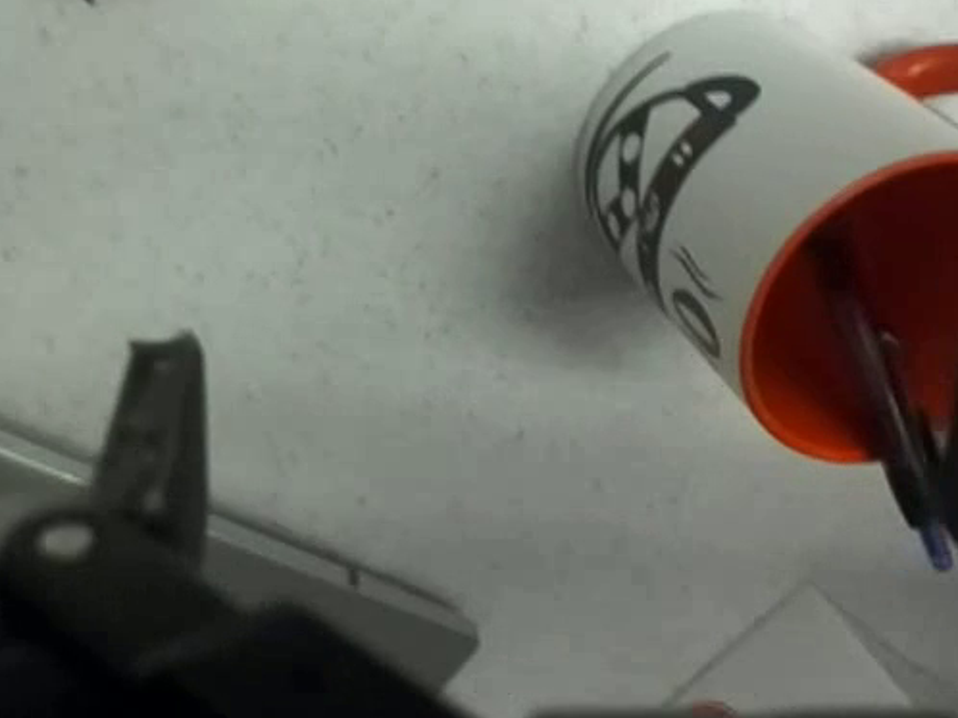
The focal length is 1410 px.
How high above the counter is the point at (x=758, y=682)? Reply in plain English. Its height is 1.7 centimeters.
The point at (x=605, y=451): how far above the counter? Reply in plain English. Its height is 0.0 centimeters.
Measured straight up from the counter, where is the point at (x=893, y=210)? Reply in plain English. Its height is 4.6 centimeters.
